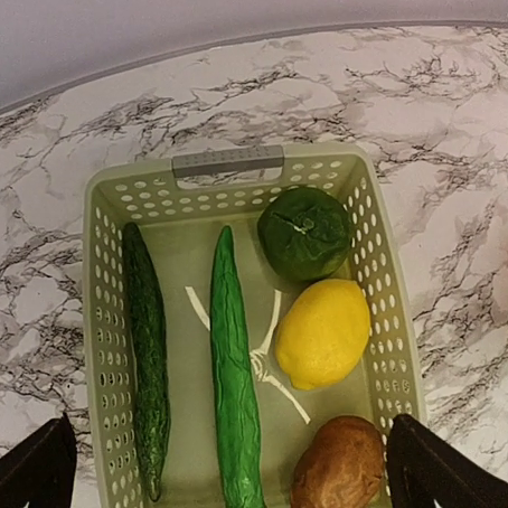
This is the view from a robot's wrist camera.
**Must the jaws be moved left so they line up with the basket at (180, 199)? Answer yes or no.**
yes

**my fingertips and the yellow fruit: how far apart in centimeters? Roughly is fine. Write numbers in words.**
seventeen centimetres

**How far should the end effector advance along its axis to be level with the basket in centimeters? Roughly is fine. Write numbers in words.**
twenty-three centimetres

